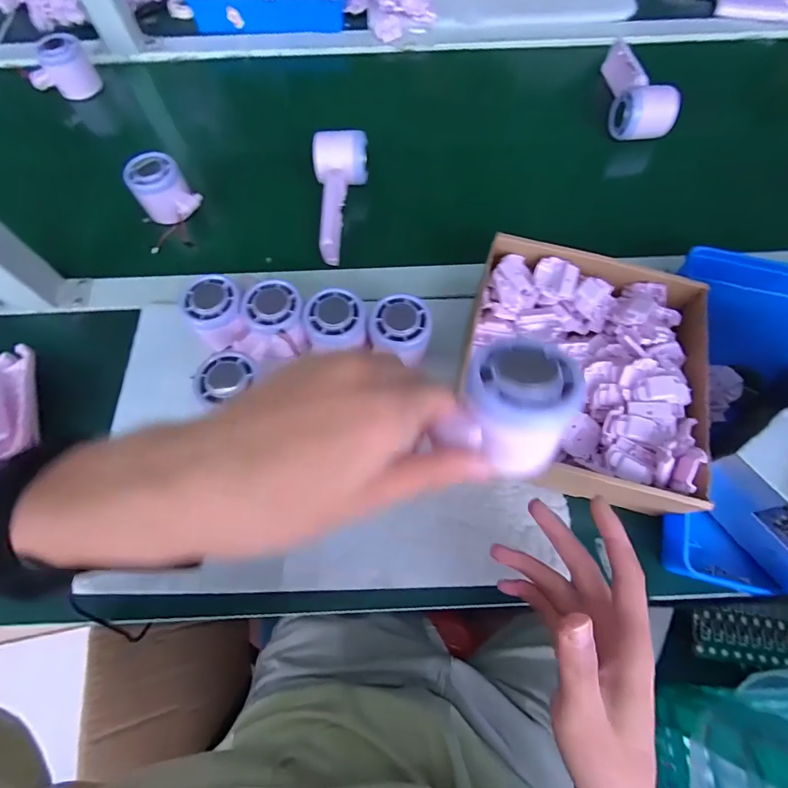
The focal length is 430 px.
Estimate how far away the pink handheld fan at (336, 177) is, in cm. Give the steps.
Endpoints: (333, 130), (337, 267)
True size ≈ 15.3 cm
Apparent size = √((337 - 333)² + (267 - 130)²) = 137 px
Depth = focal length · true size / apparent size = 430 · 15.3 / 137 = 48.0 cm
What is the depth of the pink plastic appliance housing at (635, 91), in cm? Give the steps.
Endpoints: (621, 40), (621, 141)
True size ≈ 13.3 cm
Apparent size = 141 - 40 = 101 px
Depth = focal length · true size / apparent size = 430 · 13.3 / 101 = 56.6 cm
